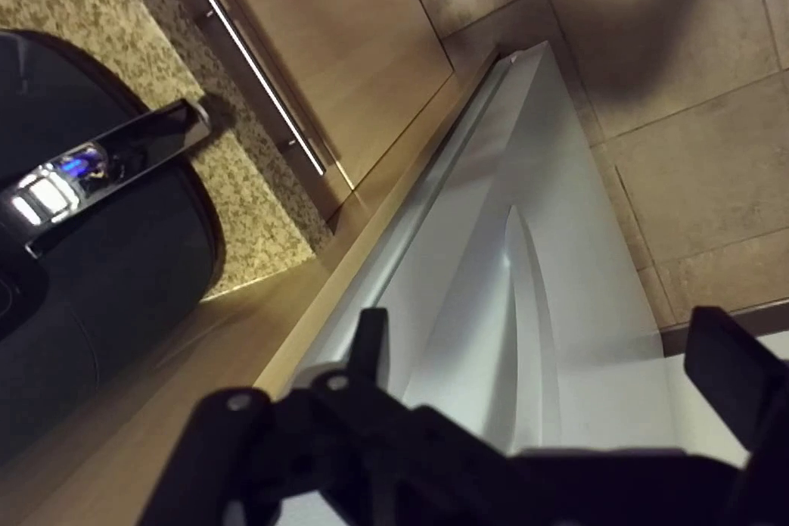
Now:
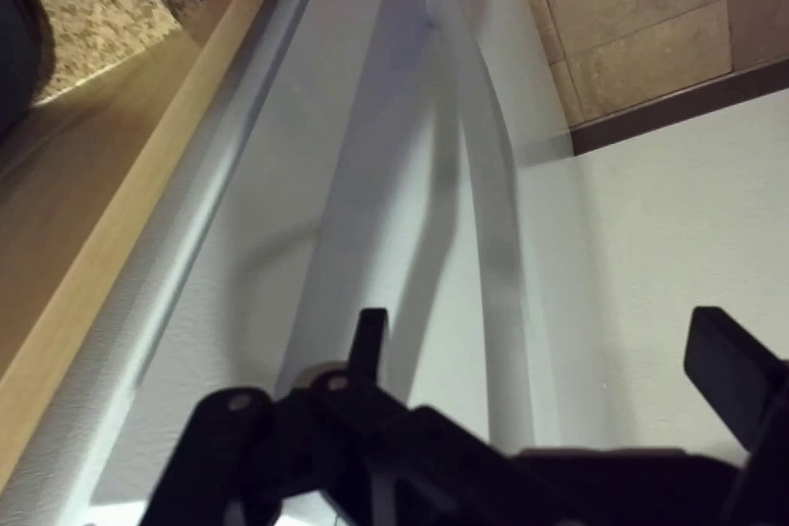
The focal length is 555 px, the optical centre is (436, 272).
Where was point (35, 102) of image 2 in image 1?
[202, 299]
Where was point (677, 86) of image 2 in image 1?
[772, 297]
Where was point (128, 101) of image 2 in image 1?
[268, 312]
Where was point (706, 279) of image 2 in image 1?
out of view
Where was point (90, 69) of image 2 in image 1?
[245, 279]
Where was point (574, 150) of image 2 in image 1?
[664, 352]
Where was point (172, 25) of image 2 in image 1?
[309, 254]
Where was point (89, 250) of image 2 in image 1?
hidden
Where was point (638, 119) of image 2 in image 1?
hidden
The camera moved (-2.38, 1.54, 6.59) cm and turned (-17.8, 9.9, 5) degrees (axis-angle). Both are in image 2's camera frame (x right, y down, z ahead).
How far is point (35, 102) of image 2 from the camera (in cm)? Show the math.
Same point in image 1: (202, 299)
Lens distortion: small
With the camera's turn undone = (202, 299) rotated by (17.8, -9.9, -5) degrees = (65, 145)
Shift in y = 145 - 102 = 43 px
Pixels from centre = 145 - 272 = -127 px
Depth = (focal length * move down - pixels from centre * move ahead) / shift = (555 * 1.54 - (-127) * 6.59) / 43 = (854.7 - (-836.93)) / 43 = 1691.63 / 43 = 39.3 cm
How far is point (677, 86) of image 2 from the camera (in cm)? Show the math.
Same point in image 1: (772, 297)
Lens distortion: small
With the camera's turn undone = (772, 297) rotated by (17.8, -9.9, -5) degrees = (656, 101)
Shift in x = 656 - 677 = -21 px
Pixels from centre = 656 - 436 = 220 px
Depth = (focal length * move right - pixels from centre * move ahead) / shift = (555 * (-2.38) - 220 * 6.59) / (-21) = (-1320.9 - 1449.8) / (-21) = -2770.7 / (-21) = 131.9 cm
